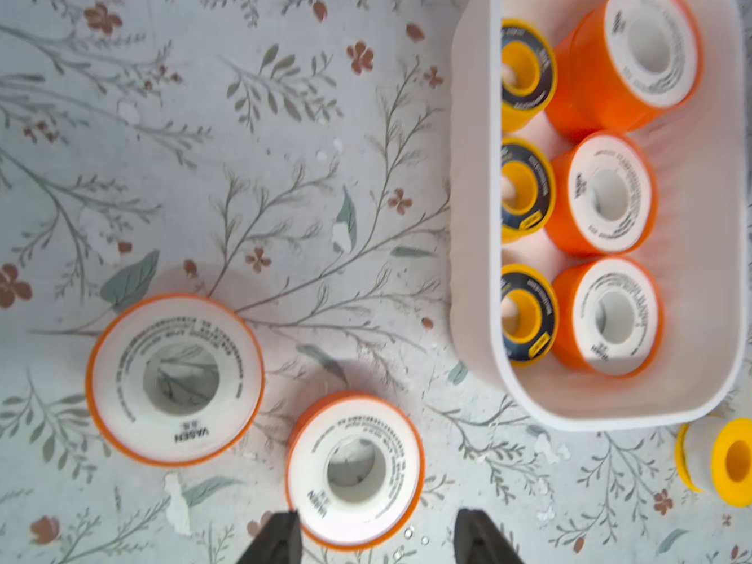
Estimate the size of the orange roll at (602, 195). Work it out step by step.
Physical span ~ 7.1 cm
Opposite edges: (597, 255), (609, 133)
Apparent span = sqrt((609 - 597)**2 + (255 - 133)**2) = 123 px
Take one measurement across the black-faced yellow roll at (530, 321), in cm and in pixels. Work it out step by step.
Physical span ~ 5.3 cm
Opposite edges: (528, 267), (532, 363)
Apparent span = sqrt((532 - 528)**2 + (363 - 267)**2) = 96 px
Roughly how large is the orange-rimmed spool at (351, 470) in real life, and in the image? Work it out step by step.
Physical span ~ 6.9 cm
Opposite edges: (286, 465), (423, 477)
Apparent span = sqrt((423 - 286)**2 + (477 - 465)**2) = 138 px
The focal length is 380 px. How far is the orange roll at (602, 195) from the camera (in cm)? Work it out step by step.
Depth = focal length * physical span / apparent span = 380 * 7.1 / 123 = 21.9 cm
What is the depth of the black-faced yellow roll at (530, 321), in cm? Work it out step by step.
Depth = focal length * physical span / apparent span = 380 * 5.3 / 96 = 21.0 cm
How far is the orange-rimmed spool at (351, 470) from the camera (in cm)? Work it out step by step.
Depth = focal length * physical span / apparent span = 380 * 6.9 / 138 = 19.0 cm
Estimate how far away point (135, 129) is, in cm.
18.4
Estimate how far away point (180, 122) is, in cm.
19.0
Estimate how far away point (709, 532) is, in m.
0.284
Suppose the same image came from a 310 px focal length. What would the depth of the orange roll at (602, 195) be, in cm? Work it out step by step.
Depth = focal length * physical span / apparent span = 310 * 7.1 / 123 = 17.9 cm
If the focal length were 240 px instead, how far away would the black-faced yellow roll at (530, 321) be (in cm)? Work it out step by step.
Depth = focal length * physical span / apparent span = 240 * 5.3 / 96 = 13.2 cm
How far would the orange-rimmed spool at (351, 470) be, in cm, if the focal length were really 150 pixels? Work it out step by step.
Depth = focal length * physical span / apparent span = 150 * 6.9 / 138 = 7.5 cm
